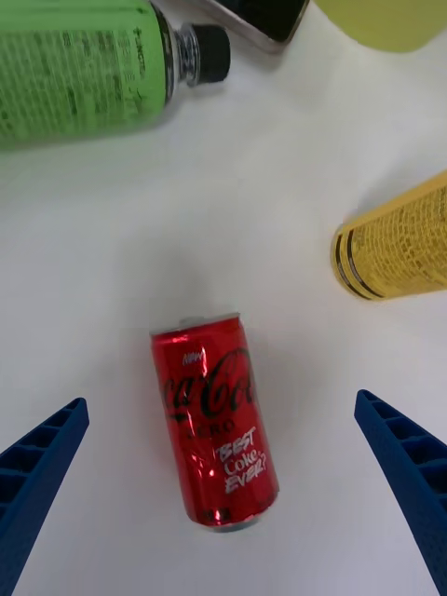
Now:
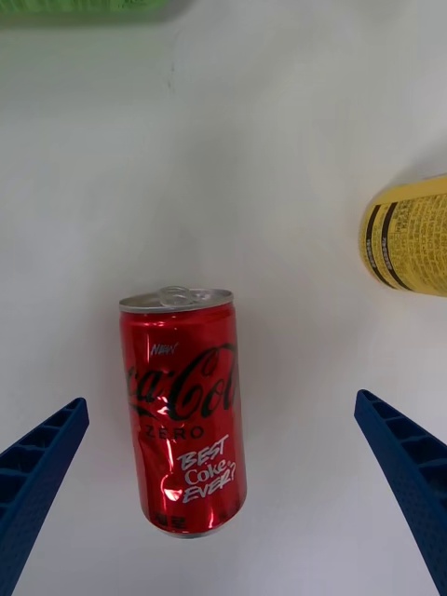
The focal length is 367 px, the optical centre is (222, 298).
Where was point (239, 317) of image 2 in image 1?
[246, 340]
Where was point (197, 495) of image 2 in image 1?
[237, 484]
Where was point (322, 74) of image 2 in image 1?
[278, 149]
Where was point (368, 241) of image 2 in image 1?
[339, 264]
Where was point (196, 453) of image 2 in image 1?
[230, 445]
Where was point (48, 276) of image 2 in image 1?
[87, 323]
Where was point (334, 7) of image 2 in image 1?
[277, 105]
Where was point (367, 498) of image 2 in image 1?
[392, 499]
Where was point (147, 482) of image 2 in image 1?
[191, 482]
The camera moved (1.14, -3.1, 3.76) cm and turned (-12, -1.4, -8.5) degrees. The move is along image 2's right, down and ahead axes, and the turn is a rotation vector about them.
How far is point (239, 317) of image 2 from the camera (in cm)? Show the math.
Match in image 1: (246, 340)
Lens distortion: small
Corrected for the turn = (246, 340) rotated by (12, 1.4, 8.5) degrees = (254, 267)
Parallax in y = 267 - 317 = -50 px
Pixels from centre = 267 - 298 = -31 px
Depth = (focal length * move down - pixels from centre * move ahead) / parallax = (367 * (-3.1) - (-31) * 3.76) / (-50) = (-1137.7 - (-116.56)) / (-50) = -1021.14 / (-50) = 20.4 cm
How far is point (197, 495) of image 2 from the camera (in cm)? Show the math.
Match in image 1: (237, 484)
Lens distortion: small
Corrected for the turn = (237, 484) rotated by (12, 1.4, 8.5) degrees = (224, 397)
Parallax in y = 397 - 495 = -98 px
Pixels from centre = 397 - 298 = 99 px
Depth = (focal length * move down - pixels from centre * move ahead) / parallax = (367 * (-3.1) - 99 * 3.76) / (-98) = (-1137.7 - 372.24) / (-98) = -1509.94 / (-98) = 15.4 cm
